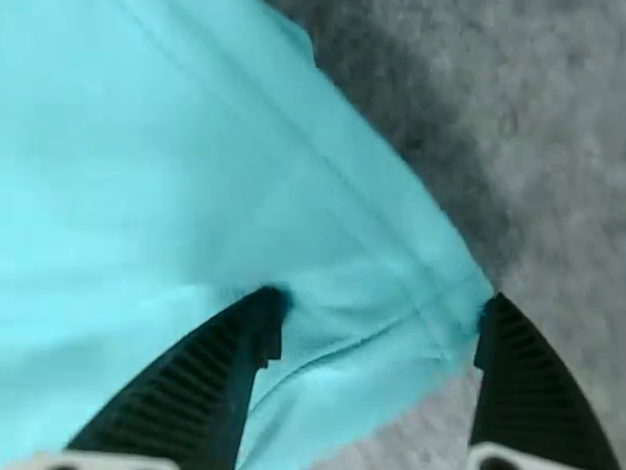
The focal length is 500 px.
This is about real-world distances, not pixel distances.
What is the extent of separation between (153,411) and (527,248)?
0.092m

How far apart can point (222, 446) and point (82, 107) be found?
0.254 ft

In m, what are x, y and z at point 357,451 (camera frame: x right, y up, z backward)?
(0.014, -0.066, -0.154)

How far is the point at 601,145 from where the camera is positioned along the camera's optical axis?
11.3cm

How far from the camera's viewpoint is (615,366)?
5.32 inches

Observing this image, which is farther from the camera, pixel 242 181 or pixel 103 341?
pixel 103 341

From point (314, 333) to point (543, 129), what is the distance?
7.3 cm

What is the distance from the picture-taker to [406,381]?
13.3 centimetres

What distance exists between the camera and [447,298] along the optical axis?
12.1cm

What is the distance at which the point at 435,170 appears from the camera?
11.8cm

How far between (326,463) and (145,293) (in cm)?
7.8

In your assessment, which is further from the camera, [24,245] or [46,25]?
[24,245]

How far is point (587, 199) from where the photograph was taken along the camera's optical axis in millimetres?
118

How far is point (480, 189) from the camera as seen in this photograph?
11.9 cm

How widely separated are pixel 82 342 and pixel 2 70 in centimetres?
7.2

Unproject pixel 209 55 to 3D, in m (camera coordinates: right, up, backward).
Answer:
(-0.021, 0.037, -0.104)

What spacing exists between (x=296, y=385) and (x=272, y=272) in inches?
1.32

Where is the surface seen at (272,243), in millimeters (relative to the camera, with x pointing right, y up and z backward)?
(-10, -2, -123)

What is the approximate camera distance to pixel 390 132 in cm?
11.6

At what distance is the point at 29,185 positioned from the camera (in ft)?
0.394

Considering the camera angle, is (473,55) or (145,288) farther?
(145,288)
